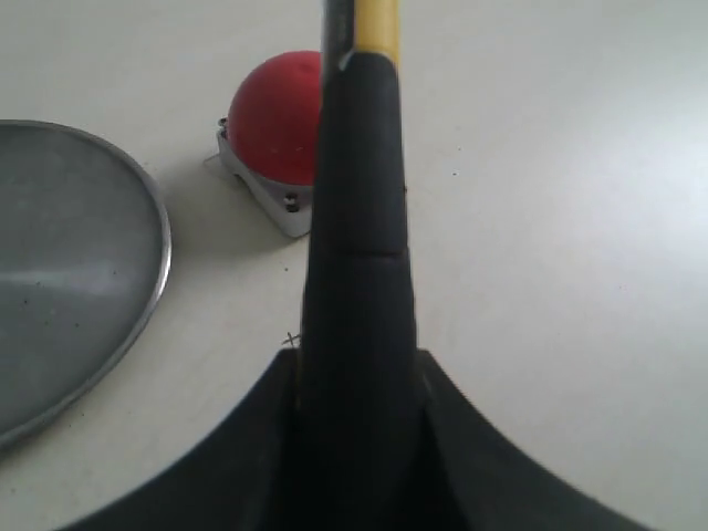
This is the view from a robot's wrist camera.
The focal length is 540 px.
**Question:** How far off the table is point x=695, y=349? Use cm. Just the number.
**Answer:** 0.0

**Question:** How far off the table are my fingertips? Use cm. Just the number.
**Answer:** 15.4

